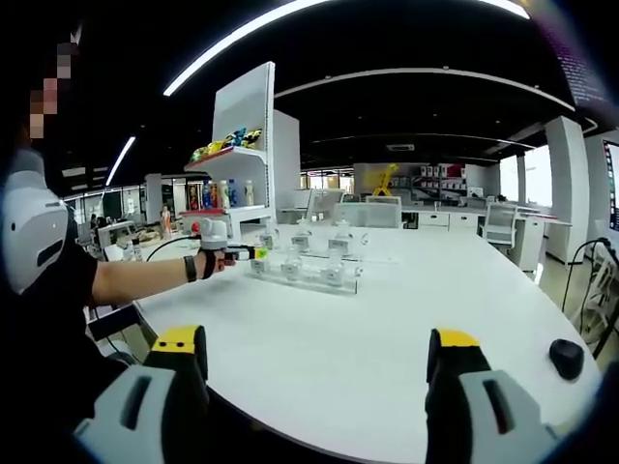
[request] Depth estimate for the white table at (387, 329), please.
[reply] 31.4 centimeters
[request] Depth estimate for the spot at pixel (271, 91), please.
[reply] 124.4 centimeters
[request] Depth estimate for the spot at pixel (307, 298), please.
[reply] 44.6 centimeters
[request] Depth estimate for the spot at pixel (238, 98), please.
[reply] 135.0 centimeters
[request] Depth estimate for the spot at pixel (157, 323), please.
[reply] 29.7 centimeters
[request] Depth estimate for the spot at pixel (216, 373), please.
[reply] 21.2 centimeters
